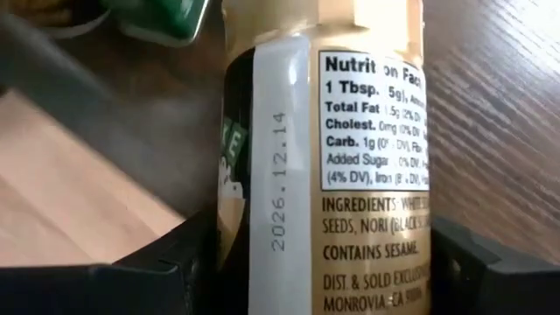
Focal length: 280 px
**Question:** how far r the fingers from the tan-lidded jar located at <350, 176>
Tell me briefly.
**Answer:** Looks like 4.9cm.

